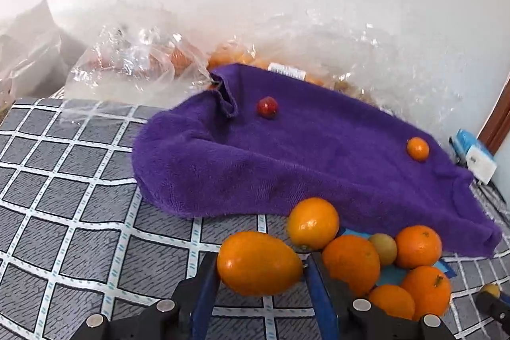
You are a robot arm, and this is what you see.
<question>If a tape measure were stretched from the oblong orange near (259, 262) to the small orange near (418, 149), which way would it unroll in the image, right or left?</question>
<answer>right</answer>
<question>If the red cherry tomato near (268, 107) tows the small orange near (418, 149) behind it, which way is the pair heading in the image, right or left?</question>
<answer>left</answer>
